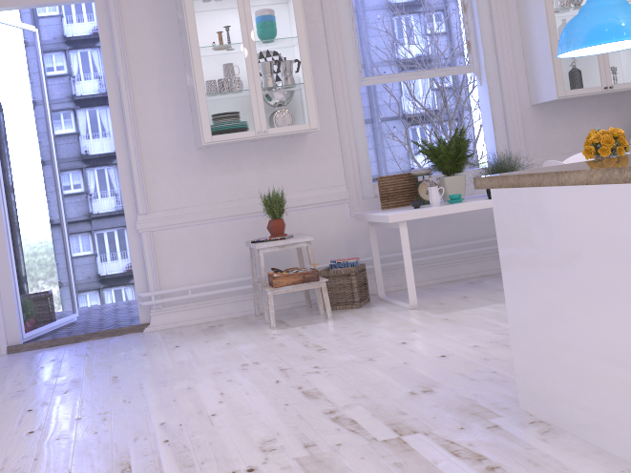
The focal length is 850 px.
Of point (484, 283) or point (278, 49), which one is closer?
point (278, 49)

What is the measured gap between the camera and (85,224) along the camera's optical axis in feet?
29.8

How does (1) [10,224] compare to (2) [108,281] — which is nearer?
(1) [10,224]

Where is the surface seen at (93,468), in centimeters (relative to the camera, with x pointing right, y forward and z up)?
(-80, 303, -83)

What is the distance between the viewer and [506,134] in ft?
21.8

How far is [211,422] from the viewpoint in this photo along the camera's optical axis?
343 centimetres

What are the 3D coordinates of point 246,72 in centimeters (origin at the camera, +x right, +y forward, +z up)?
(-47, 569, 111)

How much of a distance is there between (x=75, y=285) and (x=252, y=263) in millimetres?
3848

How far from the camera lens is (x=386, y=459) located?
2768 mm

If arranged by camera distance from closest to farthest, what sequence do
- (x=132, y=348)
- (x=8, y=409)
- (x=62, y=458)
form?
(x=62, y=458)
(x=8, y=409)
(x=132, y=348)

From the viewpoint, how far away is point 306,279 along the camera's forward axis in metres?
5.43

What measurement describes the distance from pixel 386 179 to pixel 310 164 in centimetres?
58

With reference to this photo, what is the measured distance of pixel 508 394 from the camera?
3.32m

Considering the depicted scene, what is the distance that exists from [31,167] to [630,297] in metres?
5.09

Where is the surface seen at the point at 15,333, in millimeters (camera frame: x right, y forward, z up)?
(-2086, 5815, -676)

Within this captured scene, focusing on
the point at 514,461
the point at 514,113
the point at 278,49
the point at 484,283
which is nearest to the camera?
the point at 514,461

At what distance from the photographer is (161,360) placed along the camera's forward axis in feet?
15.8

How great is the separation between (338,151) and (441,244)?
107 centimetres

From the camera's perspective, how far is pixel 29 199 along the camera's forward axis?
20.7ft

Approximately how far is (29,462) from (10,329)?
2813 mm

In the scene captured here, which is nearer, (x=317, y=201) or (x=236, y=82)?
(x=236, y=82)

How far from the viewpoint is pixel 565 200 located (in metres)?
2.59

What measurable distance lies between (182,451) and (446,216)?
3.82 metres
